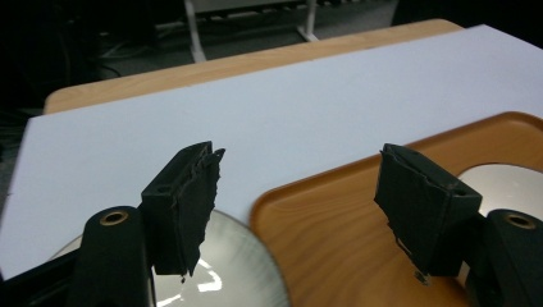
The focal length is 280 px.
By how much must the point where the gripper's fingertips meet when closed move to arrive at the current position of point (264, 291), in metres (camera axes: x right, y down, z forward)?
(-0.015, 0.090, 0.080)

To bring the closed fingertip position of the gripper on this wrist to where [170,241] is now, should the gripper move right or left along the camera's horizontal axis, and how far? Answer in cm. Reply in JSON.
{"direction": "left", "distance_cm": 3.6}

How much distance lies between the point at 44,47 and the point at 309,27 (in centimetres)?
134.7

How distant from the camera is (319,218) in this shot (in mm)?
247

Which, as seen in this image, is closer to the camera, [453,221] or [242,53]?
[453,221]

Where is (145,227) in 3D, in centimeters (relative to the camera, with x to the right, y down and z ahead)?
(-3.2, 1.9, 7.0)

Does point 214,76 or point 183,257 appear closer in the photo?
point 183,257

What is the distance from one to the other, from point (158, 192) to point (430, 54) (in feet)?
1.770

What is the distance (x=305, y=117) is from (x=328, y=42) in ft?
0.830

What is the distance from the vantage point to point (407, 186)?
8.4 centimetres

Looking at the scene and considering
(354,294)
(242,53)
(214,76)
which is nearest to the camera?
(354,294)

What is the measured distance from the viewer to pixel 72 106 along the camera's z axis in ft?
1.258

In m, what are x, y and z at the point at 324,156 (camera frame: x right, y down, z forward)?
(0.059, 0.004, 0.303)

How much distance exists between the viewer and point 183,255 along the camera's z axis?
0.074 m

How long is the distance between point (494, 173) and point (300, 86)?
0.253 metres

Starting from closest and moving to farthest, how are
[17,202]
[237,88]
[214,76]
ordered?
[17,202] → [237,88] → [214,76]

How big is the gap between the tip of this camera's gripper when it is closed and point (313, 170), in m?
0.180

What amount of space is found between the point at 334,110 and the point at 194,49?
4.645 ft

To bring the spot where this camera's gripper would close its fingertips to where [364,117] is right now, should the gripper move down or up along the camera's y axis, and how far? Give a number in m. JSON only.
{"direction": "up", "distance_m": 0.052}

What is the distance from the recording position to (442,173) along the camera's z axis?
7.9 centimetres

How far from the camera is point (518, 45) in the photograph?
1.673ft

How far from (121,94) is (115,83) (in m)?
0.034

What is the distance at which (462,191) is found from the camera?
7.0 centimetres

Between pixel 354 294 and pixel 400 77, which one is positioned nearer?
pixel 354 294

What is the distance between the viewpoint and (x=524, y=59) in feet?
1.553

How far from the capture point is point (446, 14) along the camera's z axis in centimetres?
114.3

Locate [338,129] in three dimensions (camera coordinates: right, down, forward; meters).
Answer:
(0.082, -0.028, 0.334)
